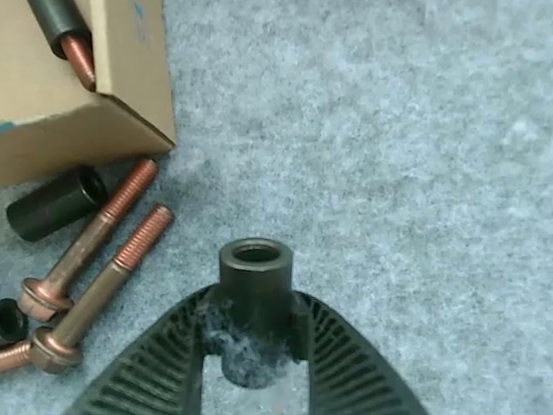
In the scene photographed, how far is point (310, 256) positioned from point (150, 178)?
72 millimetres

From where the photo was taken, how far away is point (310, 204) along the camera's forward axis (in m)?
0.17

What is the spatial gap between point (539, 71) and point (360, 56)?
0.06 metres

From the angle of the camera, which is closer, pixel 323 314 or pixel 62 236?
pixel 323 314

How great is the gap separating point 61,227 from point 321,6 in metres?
0.14

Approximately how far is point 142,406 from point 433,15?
0.544 feet

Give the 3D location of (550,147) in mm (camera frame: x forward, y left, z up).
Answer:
(155, -95, 21)

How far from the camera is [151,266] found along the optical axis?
178mm

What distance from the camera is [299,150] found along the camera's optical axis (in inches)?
6.81

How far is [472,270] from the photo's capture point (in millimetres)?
152

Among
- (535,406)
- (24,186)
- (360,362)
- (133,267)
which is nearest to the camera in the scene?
(360,362)

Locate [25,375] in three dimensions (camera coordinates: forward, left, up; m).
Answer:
(0.180, 0.102, -0.068)

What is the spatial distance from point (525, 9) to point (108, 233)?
0.593 feet

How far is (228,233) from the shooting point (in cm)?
17.3

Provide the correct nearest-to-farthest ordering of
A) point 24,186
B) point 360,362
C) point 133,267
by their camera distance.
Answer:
point 360,362 → point 133,267 → point 24,186

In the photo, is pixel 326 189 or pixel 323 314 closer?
pixel 323 314

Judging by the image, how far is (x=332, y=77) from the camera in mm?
176

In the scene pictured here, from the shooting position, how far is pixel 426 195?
0.16m

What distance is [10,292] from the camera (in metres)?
0.19

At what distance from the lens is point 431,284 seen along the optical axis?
0.506 feet

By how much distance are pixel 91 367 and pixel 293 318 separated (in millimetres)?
106

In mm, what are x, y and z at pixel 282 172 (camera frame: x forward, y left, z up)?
(173, -3, 14)
